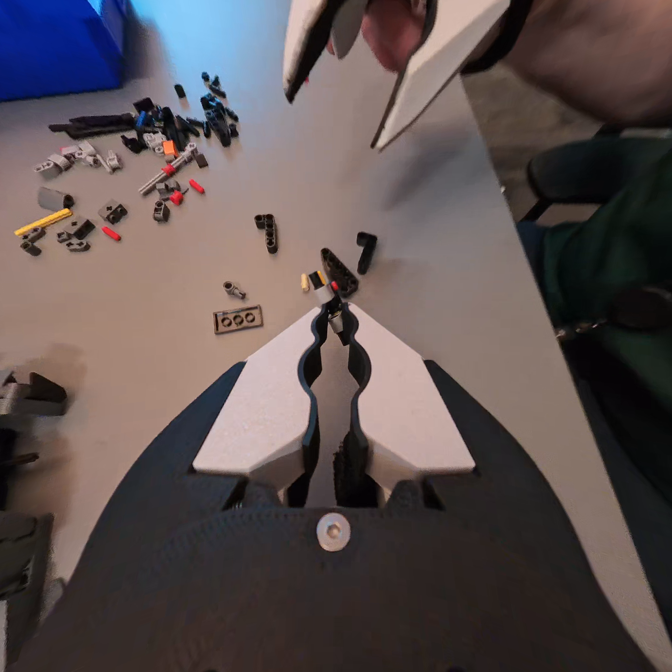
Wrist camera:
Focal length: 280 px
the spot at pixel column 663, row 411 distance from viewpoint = 173 millimetres.
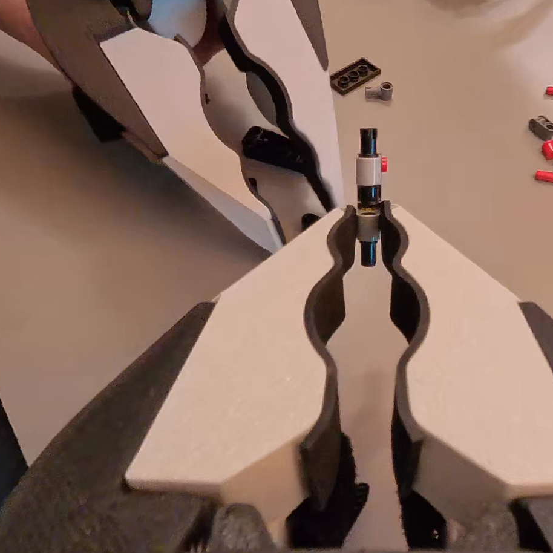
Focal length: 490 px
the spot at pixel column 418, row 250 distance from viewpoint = 105 millimetres.
